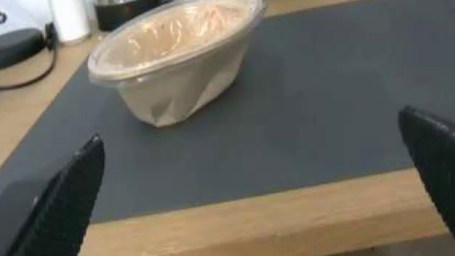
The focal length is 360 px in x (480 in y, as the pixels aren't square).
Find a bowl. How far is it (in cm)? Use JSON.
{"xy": [172, 60], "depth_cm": 30.5}
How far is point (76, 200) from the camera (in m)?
0.104
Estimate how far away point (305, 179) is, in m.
0.259
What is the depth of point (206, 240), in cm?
22.7
